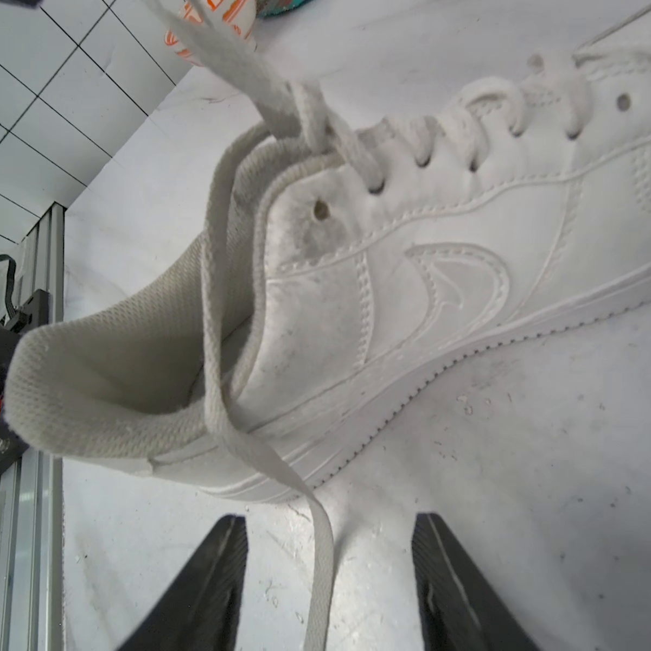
would 6 centimeters of forward travel leave the gripper short of the white low-top sneaker at 395,247
Answer:
no
does the gripper need to shift left to line up with the white low-top sneaker at 395,247
Answer:
no
